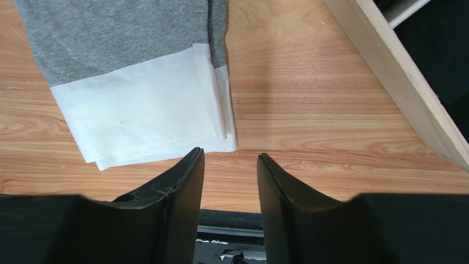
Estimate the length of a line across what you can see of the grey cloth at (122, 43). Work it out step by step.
True span ≈ 16.4 cm
Edge pixels: (29, 43), (223, 43)
Apparent span = 223 − 29 = 194 px
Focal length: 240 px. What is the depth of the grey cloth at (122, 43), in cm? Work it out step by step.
Distance from the camera = focal length × true span ÷ apparent span = 240 × 16.4 ÷ 194 = 20.3 cm
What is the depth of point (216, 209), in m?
0.237
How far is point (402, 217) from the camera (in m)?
0.032
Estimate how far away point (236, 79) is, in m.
0.192
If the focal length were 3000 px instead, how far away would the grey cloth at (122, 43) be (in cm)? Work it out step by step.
Distance from the camera = focal length × true span ÷ apparent span = 3000 × 16.4 ÷ 194 = 253.6 cm
